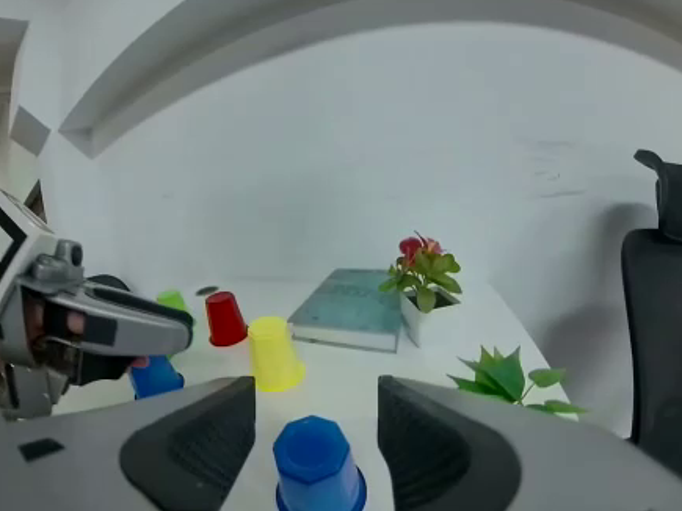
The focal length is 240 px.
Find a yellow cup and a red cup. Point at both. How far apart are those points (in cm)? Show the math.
Yellow cup: pixel (279, 370), depth ~ 26.9 cm
Red cup: pixel (226, 326), depth ~ 37.0 cm
Offset in the image plane ~ 10.6 cm
Depth offset = 37.0 - 26.9 = 10.1 cm
Straight-line distance = sqrt(offset in the image plane**2 + depth offset**2) = sqrt(10.6**2 + 10.1**2) = 14.6 cm
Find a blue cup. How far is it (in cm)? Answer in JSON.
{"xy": [320, 482], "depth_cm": 10.7}
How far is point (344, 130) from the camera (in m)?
0.471
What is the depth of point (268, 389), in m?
0.271
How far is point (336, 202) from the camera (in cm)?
52.9
